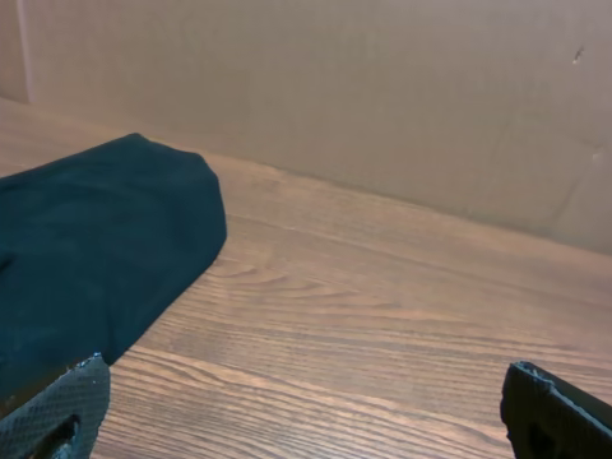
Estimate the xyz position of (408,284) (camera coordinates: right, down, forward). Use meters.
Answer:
(0.109, 0.059, 0.437)

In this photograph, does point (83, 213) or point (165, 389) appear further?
point (83, 213)

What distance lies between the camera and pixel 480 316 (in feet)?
1.373

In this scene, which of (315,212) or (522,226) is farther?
(522,226)

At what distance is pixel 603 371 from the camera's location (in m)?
0.389

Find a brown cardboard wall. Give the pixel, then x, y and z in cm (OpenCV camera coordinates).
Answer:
[411,115], at (14.5, -15.7, 56.7)

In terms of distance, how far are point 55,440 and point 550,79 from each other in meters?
0.629

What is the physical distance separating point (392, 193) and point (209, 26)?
0.341 metres

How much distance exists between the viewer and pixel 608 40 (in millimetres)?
505

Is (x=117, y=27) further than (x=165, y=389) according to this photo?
Yes

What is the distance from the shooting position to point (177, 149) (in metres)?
0.552

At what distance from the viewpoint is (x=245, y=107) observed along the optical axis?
0.577 metres

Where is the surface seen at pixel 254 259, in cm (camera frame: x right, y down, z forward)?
(-5.1, 3.0, 41.1)

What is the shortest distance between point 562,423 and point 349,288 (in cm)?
33.3

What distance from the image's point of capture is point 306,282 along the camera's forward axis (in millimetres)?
400

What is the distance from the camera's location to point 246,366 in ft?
0.978

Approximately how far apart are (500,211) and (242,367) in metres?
0.498

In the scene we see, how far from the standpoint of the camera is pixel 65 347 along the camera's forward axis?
0.263 meters
